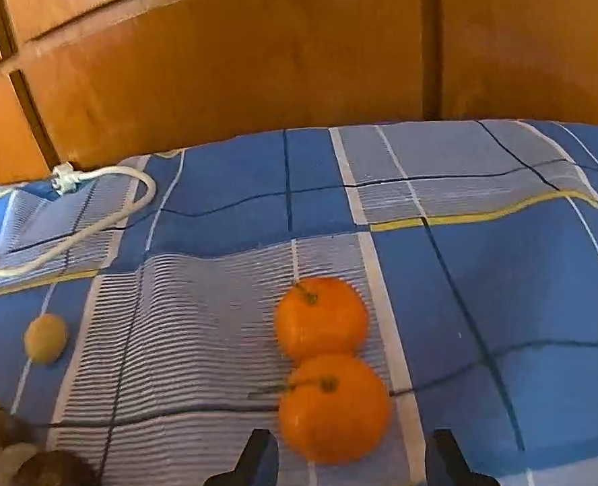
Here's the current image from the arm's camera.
Operator: When you look at this photo, can you tell me which of the two, the surface at (480, 460) or the blue checked cloth at (596, 329), is positioned farther away from the camera that took it?
Robot: The blue checked cloth at (596, 329).
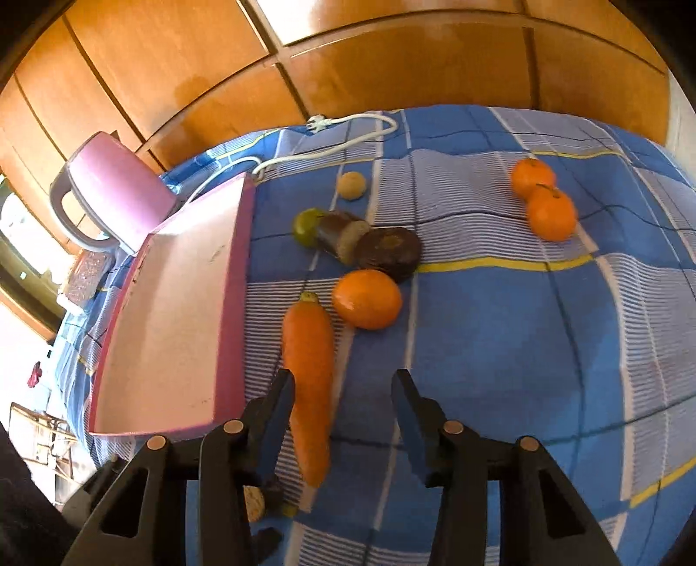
Operator: When you look at this photo, can you tell me which of the two, the small tan ball at (351, 185) or the carrot at (309, 370), is positioned farther away from the camera that took it?
Robot: The small tan ball.
